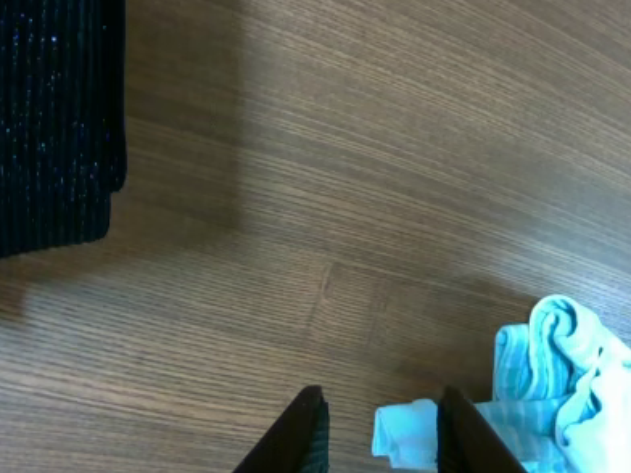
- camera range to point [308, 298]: 286 mm
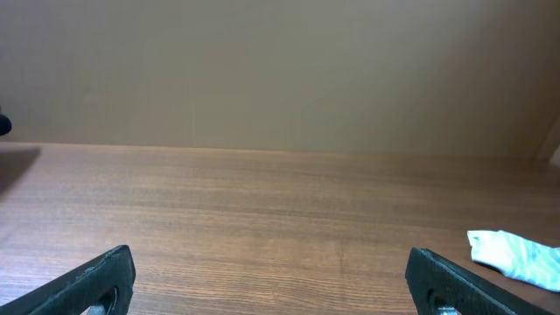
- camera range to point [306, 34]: 523 mm
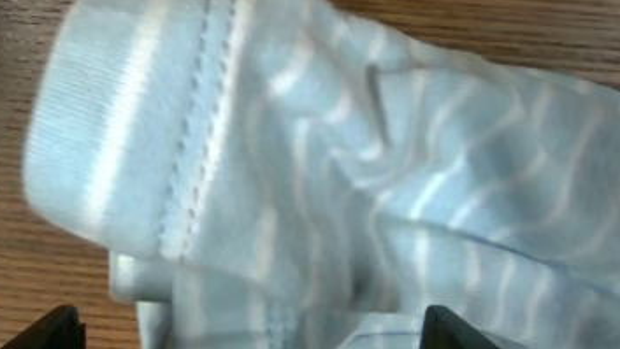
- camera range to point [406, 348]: 127 mm
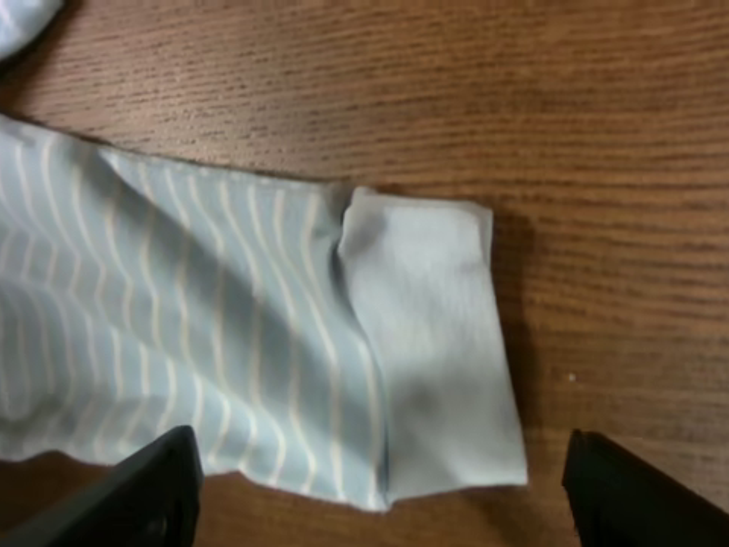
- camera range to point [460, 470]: 123 mm
